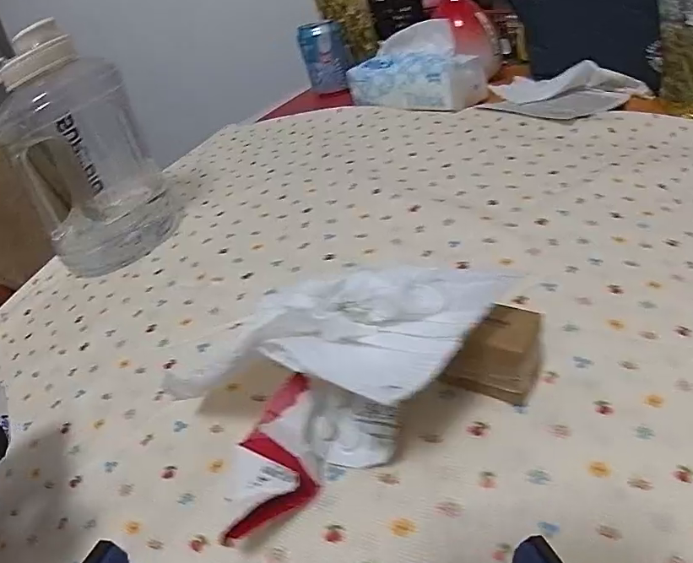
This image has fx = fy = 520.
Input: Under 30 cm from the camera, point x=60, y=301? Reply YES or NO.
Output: NO
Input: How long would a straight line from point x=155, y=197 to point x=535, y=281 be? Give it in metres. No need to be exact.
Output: 0.31
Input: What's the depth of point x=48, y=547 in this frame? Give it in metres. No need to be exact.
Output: 0.19
